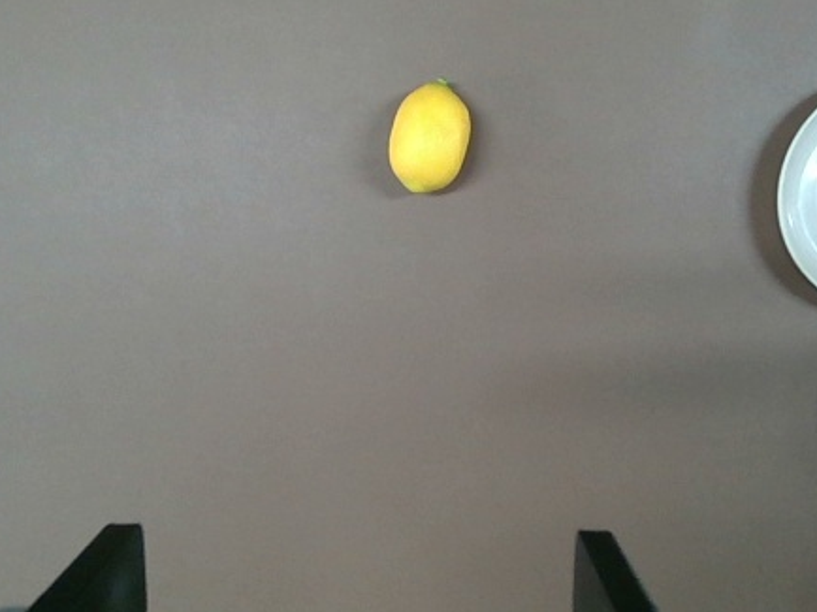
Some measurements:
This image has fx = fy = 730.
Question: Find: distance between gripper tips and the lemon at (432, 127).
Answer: about 443 mm

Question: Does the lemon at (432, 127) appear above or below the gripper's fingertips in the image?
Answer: above

